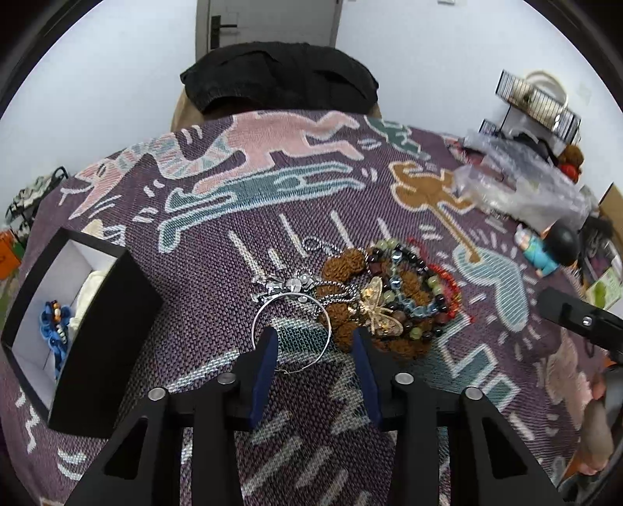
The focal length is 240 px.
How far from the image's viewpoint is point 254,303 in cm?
16.2

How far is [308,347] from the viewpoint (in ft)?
0.485

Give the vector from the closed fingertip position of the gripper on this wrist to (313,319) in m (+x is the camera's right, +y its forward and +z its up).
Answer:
(0.000, 0.029, 0.002)

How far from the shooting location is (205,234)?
0.195 meters

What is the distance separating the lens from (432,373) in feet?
0.468

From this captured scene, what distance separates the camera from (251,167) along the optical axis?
10.43 inches

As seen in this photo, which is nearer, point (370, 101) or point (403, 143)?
point (403, 143)

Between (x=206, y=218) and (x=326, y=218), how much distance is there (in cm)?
11.4

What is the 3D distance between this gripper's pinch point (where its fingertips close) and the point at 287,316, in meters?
0.034

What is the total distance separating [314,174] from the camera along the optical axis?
0.874 feet

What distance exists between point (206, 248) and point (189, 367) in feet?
0.323

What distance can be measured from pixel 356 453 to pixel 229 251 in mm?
171

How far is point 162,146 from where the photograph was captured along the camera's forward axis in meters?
0.257

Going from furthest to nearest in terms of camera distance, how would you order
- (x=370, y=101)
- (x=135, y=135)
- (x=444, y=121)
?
1. (x=135, y=135)
2. (x=444, y=121)
3. (x=370, y=101)

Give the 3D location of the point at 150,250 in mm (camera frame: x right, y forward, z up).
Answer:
(-144, 177, 18)

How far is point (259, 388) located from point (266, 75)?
579 mm

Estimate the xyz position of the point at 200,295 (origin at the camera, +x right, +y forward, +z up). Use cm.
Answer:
(-8.2, 16.0, -1.8)

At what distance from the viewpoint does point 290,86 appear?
1.428 feet

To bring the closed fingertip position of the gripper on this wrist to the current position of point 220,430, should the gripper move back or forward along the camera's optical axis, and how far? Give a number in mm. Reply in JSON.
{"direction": "back", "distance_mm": 78}

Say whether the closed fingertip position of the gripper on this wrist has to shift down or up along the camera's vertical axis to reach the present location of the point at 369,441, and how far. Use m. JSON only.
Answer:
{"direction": "down", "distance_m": 0.067}

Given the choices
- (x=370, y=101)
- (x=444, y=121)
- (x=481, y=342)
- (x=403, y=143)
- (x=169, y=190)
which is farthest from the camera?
(x=444, y=121)

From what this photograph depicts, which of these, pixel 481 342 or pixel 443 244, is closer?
pixel 481 342

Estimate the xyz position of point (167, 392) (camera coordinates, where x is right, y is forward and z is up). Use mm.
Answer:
(-52, 65, -43)

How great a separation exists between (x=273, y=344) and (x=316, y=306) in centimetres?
5.8

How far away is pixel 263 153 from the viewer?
11.33 inches

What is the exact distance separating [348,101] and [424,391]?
1.891 ft

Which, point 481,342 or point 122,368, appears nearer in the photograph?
point 122,368
